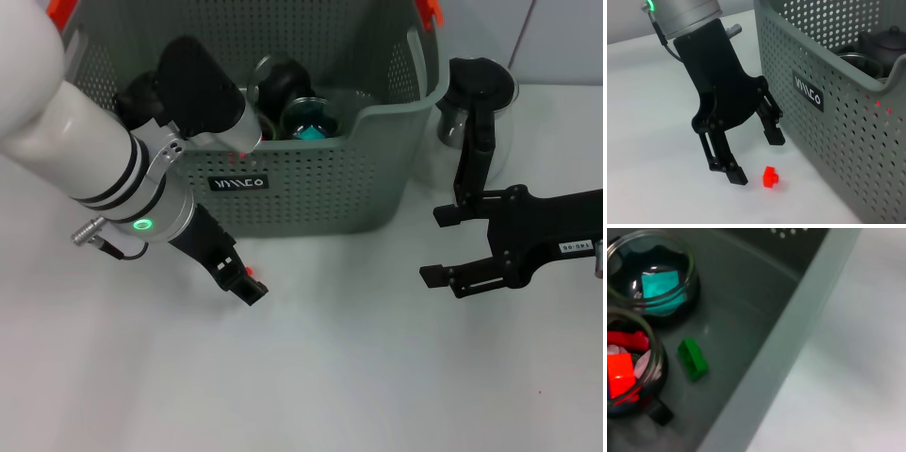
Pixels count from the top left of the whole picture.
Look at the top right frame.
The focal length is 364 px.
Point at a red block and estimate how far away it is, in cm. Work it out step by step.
Location: (771, 177)
Endpoints: (770, 166), (770, 188)
Size in pixels = 188 - 166 = 22 px
Physical size ≈ 2.2 cm
Depth = focal length × physical size / size in pixels = 364 × 2.2 / 22 = 36.4 cm
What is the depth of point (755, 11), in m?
0.42
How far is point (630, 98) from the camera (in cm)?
56.9
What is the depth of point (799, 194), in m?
0.38
